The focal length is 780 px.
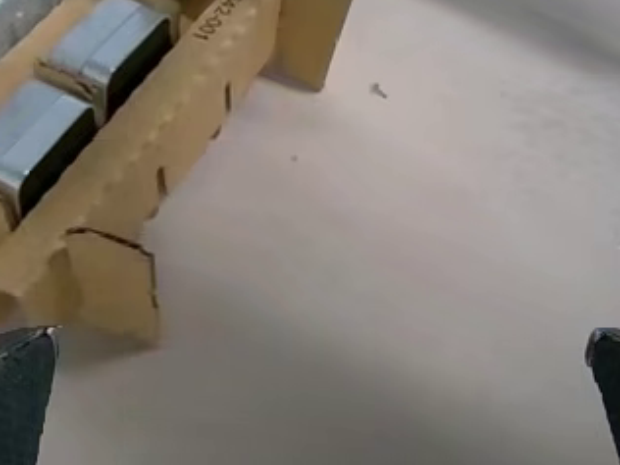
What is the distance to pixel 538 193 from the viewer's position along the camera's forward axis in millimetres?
279

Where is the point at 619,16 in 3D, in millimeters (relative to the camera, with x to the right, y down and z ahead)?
(132, -92, 350)

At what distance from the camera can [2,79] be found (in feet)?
0.76

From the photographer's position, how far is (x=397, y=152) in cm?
28.1

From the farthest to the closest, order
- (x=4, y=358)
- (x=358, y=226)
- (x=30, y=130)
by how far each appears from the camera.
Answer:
(x=358, y=226), (x=30, y=130), (x=4, y=358)

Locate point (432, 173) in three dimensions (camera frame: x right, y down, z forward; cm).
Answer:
(4.3, -2.0, 27.7)

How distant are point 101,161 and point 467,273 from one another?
11.9 cm

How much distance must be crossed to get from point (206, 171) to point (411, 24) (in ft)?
0.39

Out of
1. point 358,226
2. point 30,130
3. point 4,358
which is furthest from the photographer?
point 358,226

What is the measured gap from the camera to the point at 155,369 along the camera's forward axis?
0.21 m

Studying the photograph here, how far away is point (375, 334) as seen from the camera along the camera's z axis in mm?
231

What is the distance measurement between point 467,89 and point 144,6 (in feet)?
0.42

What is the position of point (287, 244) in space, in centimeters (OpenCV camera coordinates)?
(-0.7, 0.4, 24.8)

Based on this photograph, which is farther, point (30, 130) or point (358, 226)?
point (358, 226)

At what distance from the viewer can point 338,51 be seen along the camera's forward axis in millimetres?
310

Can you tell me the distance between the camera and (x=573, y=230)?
10.64 inches

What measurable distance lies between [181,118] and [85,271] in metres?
0.06

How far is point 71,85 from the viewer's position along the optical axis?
22.9 centimetres

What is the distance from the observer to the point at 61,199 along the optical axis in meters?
0.20

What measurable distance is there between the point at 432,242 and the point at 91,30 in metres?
0.13

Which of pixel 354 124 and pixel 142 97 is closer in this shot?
pixel 142 97
